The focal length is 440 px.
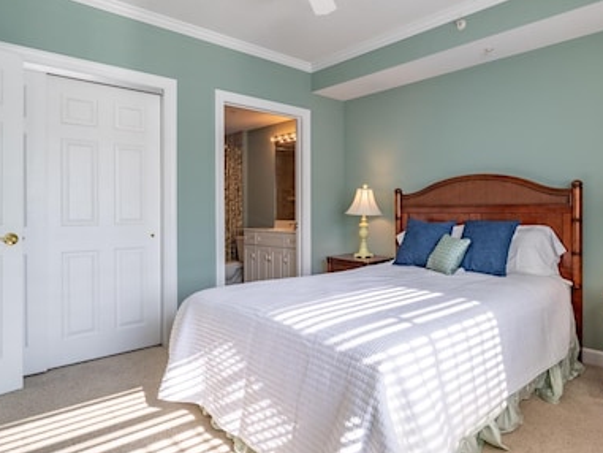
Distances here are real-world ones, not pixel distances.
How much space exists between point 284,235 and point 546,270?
286cm

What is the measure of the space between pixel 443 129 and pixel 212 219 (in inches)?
86.4

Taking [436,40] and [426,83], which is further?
[426,83]

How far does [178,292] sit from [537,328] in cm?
274

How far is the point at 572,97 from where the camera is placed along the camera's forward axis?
114 inches

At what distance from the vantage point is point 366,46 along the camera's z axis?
387cm

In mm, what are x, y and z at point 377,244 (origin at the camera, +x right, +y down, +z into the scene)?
(814, 184, 4504)

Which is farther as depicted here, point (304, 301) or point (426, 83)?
point (426, 83)

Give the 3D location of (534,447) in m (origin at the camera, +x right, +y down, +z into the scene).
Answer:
(1.08, 1.02, 1.93)

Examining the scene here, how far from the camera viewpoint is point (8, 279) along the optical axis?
9.85ft

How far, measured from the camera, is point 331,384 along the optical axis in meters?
1.59

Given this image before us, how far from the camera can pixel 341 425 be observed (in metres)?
1.51

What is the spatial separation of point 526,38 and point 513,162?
93cm

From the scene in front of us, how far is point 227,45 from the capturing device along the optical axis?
3949 mm

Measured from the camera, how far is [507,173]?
3.33 m

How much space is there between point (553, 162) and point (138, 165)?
3220 mm

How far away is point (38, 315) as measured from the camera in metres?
3.37

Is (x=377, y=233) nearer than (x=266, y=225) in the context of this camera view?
Yes

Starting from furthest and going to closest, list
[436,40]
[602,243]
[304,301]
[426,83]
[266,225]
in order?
[266,225]
[426,83]
[436,40]
[602,243]
[304,301]

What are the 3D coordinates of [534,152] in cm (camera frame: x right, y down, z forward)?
(181, -57, 315)

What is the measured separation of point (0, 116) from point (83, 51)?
0.73 m

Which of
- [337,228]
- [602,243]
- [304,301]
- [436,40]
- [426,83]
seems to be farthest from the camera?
[337,228]

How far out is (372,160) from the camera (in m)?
4.53
